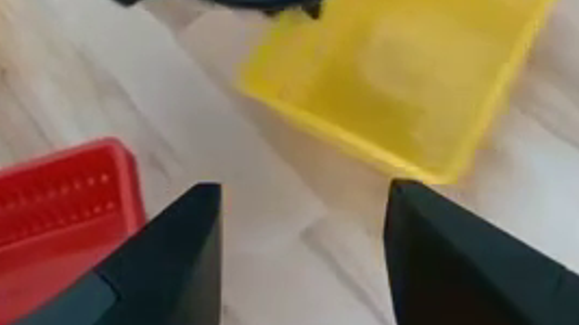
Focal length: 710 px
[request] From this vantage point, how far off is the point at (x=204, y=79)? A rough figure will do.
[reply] The z-distance from the camera to the point at (x=204, y=79) is 42 cm.
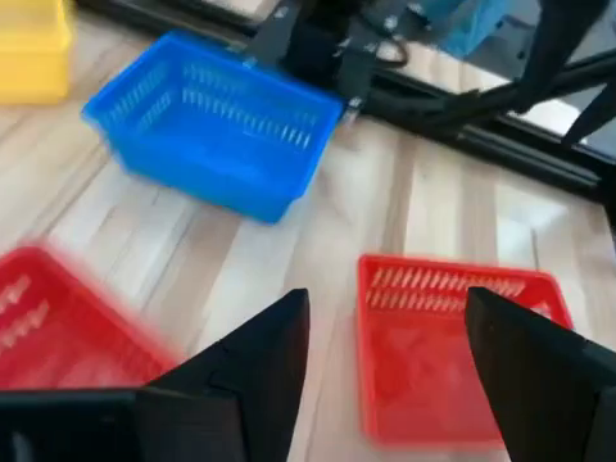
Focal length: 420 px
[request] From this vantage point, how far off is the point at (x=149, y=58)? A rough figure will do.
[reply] The z-distance from the camera to the point at (x=149, y=58) is 33 cm.
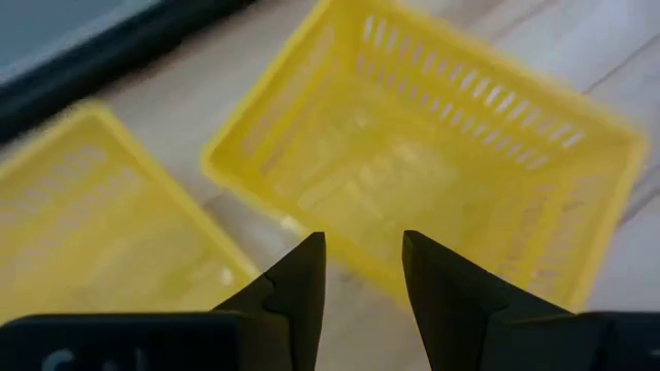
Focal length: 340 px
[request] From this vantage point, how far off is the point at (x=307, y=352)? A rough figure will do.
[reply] The z-distance from the camera to the point at (x=307, y=352) is 7 cm.
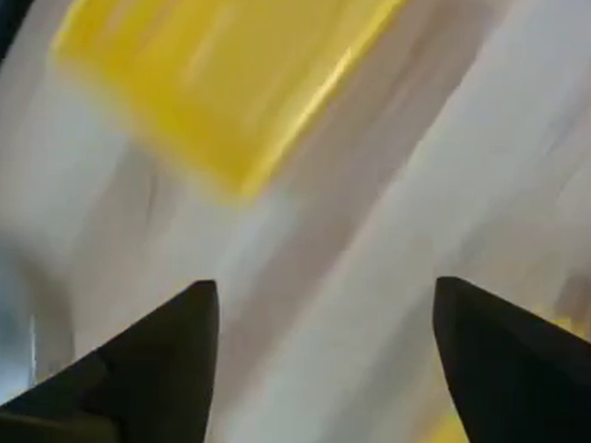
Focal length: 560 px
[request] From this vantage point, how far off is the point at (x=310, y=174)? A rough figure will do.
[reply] The z-distance from the camera to the point at (x=310, y=174) is 28 cm.
